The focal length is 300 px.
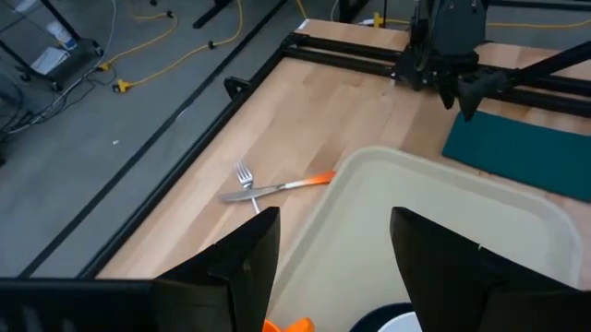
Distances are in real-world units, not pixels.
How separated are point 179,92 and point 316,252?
7.402ft

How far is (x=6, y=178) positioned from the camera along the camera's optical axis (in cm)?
219.4

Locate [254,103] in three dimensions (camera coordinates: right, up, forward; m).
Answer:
(-0.107, 0.159, 0.731)

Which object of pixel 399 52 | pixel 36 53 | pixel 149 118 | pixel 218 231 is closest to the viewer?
pixel 218 231

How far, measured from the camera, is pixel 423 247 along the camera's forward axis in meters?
0.08

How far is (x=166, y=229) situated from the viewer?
575 mm

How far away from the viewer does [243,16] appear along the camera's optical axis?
2899 mm

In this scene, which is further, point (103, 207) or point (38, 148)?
point (38, 148)

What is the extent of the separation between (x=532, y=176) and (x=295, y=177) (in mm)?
401

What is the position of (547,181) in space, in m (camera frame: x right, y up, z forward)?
(0.399, -0.020, 0.474)

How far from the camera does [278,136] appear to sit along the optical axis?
0.65 meters

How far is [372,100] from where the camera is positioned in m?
0.66

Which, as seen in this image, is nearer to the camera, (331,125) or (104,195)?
(331,125)

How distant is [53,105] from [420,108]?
10.503 feet

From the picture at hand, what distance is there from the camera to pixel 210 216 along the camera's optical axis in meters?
0.57

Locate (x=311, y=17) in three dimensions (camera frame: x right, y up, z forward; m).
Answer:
(0.118, 1.337, 2.618)

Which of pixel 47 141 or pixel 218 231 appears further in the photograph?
pixel 47 141

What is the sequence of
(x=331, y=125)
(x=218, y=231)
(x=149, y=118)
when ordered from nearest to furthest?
(x=218, y=231)
(x=331, y=125)
(x=149, y=118)

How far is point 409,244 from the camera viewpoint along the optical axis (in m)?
0.09

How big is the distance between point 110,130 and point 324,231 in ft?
7.72

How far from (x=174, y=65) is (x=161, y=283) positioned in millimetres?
2960

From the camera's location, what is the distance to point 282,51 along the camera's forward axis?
0.81 m

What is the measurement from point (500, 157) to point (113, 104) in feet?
9.09
